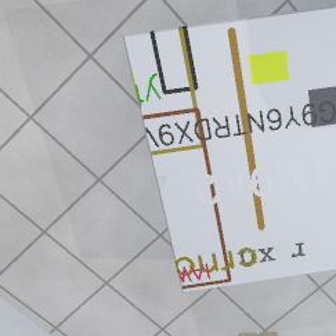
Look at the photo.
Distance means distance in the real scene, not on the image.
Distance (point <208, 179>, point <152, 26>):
68 mm.
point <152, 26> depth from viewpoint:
156 mm.
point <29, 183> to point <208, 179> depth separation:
48 mm.
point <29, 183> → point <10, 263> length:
43 mm.
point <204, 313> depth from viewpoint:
187 mm.
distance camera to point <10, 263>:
200 mm.
